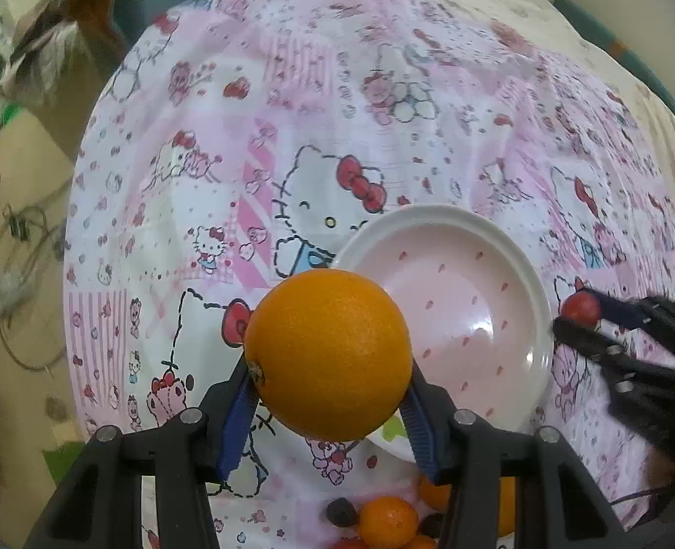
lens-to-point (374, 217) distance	25 centimeters.
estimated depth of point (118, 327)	19 centimeters.
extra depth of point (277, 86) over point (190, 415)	20 centimeters.
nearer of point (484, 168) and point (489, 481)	Point (489, 481).
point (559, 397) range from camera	20 centimeters.
